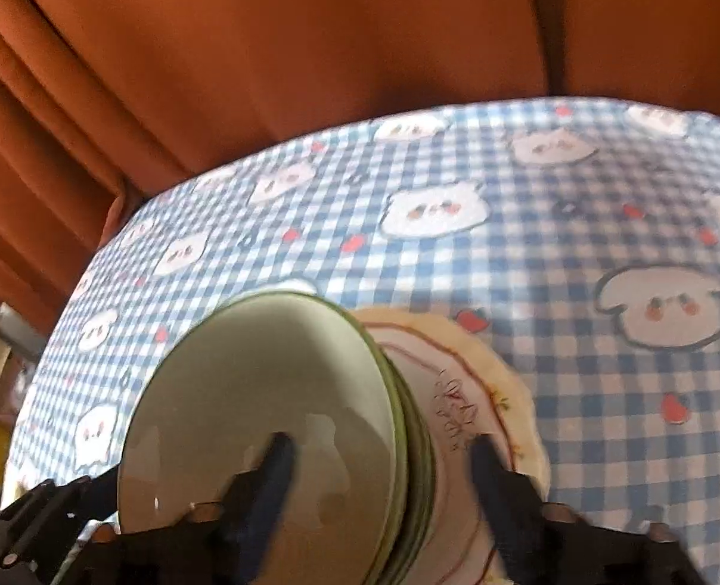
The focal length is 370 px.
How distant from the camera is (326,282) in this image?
0.318 meters

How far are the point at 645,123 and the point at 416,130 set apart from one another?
30.5 centimetres

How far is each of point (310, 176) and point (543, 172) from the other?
0.922 ft

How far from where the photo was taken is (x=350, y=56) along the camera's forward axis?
415 mm

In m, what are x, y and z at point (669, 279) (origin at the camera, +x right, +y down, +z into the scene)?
(0.238, -0.021, 0.210)

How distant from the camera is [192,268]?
0.426 metres

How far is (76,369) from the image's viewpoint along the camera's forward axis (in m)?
0.416

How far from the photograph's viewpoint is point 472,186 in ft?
1.122

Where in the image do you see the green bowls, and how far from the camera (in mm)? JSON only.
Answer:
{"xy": [264, 405], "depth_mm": 148}

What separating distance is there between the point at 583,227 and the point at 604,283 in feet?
0.202

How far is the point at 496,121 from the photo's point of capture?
406 millimetres

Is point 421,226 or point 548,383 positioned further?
point 421,226

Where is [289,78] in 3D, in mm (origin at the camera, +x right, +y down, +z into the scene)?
(-101, -307, 453)

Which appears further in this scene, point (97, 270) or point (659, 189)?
point (97, 270)

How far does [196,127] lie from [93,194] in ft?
1.201

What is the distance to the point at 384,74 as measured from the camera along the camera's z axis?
1.420ft

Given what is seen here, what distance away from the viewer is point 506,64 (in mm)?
373

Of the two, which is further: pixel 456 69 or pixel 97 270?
pixel 97 270

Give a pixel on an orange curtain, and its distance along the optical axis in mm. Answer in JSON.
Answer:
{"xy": [324, 59], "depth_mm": 422}
